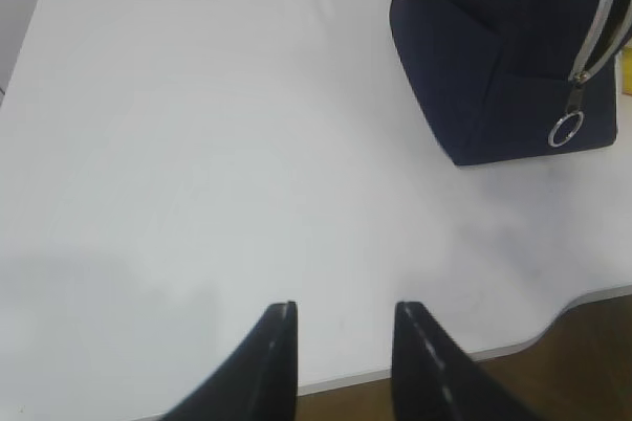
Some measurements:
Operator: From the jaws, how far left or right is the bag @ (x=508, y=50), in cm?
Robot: About 10.6 centimetres to the right, I think.
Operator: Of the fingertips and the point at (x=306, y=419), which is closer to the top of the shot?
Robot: The fingertips are closer to the top edge than the point at (x=306, y=419).
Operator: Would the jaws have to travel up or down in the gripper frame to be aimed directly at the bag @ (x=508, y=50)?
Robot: Shift up.
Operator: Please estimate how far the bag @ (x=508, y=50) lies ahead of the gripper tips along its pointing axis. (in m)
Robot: 0.243 metres in the pointing direction.
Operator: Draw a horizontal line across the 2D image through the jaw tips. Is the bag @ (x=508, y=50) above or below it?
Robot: In the 2D image, the bag @ (x=508, y=50) is above the jaw tips.
